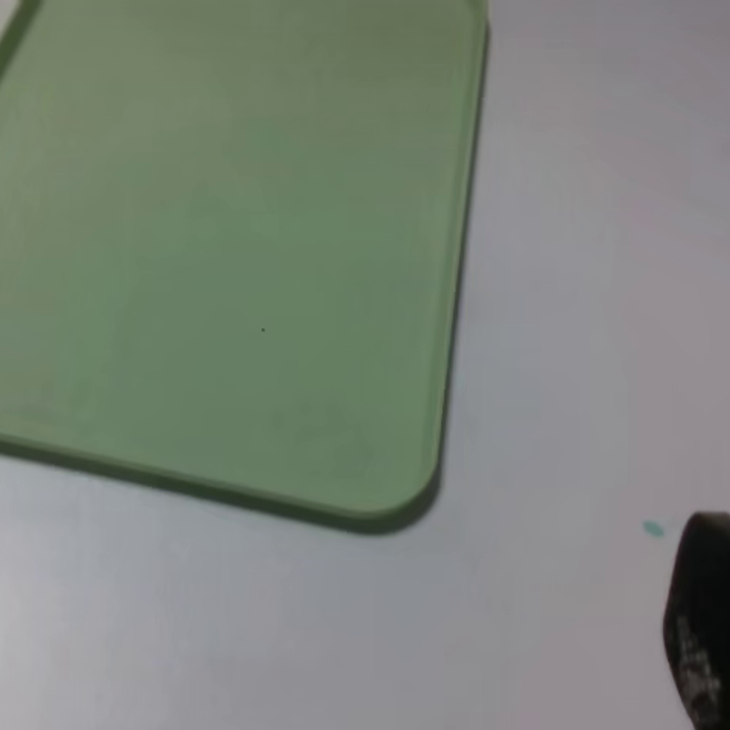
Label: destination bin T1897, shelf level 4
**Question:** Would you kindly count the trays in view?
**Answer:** There is one tray.

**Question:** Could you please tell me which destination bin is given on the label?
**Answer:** The destination bin is T1897.

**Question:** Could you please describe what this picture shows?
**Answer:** A green tray with a rounded corner lies on a pale greyish surface, with a small green mark and part of a dark object near the lower right edge.

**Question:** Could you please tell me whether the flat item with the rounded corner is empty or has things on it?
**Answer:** It is empty.

**Question:** Give me the side offset to the tray at pixel (190, 259), measured from the fingertips.
**Answer:** About 3.4 centimeters left, I think.

